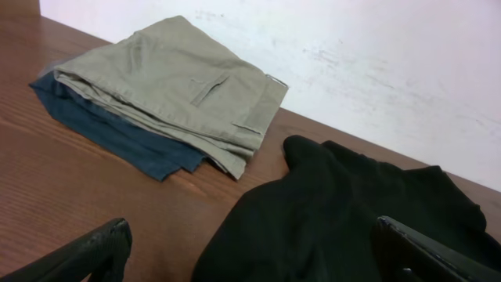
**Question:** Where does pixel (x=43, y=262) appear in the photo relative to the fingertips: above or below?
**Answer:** below

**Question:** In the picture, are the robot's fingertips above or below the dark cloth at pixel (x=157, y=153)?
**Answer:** below

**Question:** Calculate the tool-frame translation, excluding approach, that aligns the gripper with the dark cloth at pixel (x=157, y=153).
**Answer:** left by 118 mm, then down by 82 mm

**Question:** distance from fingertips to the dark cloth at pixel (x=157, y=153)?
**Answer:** 253 mm

